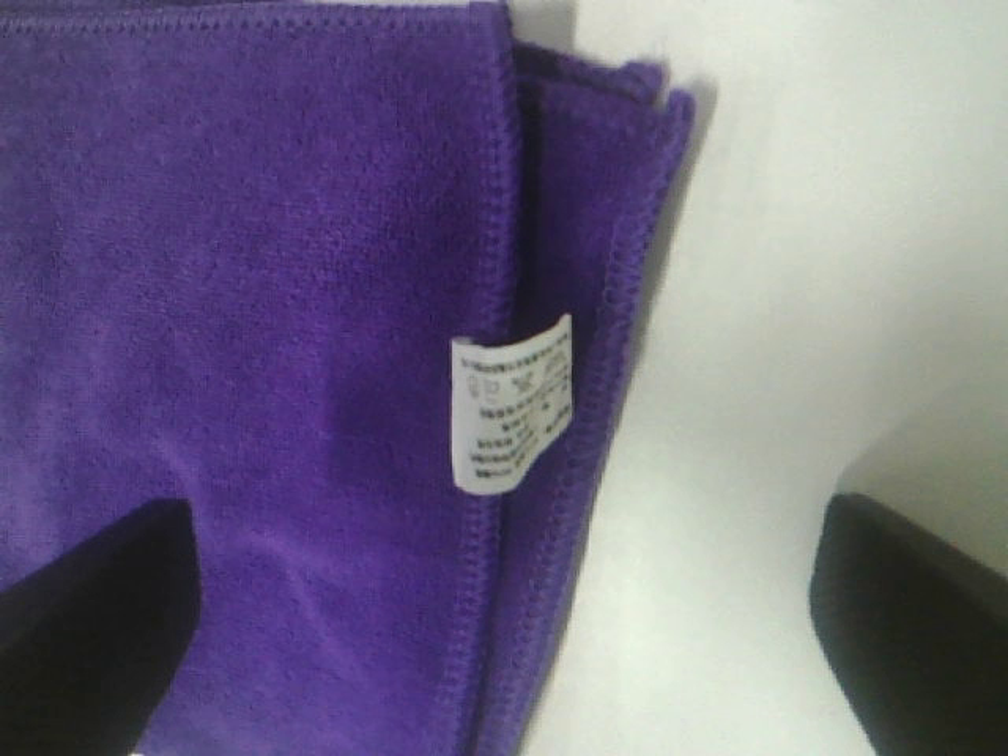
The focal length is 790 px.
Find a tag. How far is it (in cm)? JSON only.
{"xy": [512, 407], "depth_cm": 12.7}
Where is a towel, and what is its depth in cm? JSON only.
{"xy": [251, 361], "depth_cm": 16.2}
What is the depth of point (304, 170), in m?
0.15
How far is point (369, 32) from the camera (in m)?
0.14
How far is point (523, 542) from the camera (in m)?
0.15
